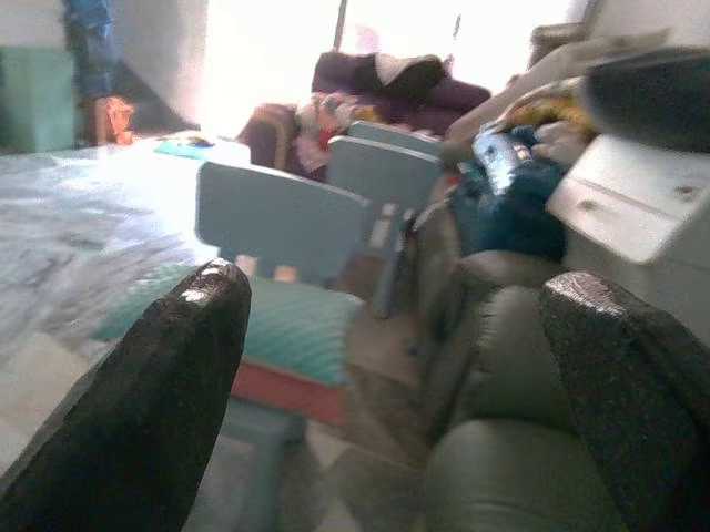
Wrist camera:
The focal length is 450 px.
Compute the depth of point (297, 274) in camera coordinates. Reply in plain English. About 103.2 centimetres.
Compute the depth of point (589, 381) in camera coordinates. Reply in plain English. About 8.2 centimetres.
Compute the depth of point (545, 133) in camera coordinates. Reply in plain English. About 123.2 centimetres.
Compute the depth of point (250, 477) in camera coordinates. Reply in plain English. About 91.0 centimetres.
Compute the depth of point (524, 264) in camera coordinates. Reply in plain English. About 98.5 centimetres.
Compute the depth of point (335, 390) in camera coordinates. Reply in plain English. About 81.6 centimetres.
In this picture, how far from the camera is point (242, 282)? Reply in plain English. It's 9.7 centimetres away.
